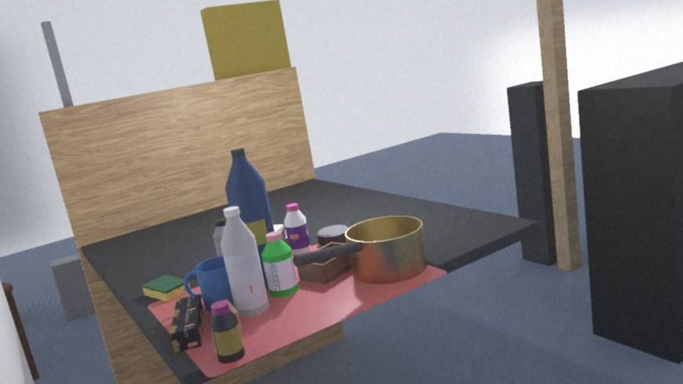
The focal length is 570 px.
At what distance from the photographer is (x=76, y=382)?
252.2 cm

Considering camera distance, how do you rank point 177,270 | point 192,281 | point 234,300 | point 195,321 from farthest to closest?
point 177,270 > point 192,281 > point 234,300 > point 195,321

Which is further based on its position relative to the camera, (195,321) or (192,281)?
(192,281)

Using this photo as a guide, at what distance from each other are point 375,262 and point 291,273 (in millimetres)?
182

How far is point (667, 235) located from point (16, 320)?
2.623 metres

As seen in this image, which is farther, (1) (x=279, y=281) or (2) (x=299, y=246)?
(2) (x=299, y=246)

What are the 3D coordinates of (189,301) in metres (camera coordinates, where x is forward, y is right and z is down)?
(1.165, -0.310, 0.223)

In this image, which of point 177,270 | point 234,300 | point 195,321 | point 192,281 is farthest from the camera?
point 177,270

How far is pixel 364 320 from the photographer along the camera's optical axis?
8.669ft

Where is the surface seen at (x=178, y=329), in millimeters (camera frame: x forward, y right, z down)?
(1042, -297, 251)

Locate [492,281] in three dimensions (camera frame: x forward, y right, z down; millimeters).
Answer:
(2816, 742, 442)

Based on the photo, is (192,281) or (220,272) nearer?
(220,272)

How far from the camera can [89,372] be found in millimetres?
2587

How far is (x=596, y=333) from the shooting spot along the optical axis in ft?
7.207

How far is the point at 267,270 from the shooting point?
3.955 feet

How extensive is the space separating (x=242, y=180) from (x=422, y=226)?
1.294 feet

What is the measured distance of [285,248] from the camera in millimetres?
1204

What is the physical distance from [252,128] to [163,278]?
0.926m

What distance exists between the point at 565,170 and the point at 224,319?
212.8 cm

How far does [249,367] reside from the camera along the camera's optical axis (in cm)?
228.6

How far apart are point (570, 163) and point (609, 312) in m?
0.808

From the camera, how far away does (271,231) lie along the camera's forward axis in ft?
4.159

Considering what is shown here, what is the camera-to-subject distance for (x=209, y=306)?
1195 millimetres
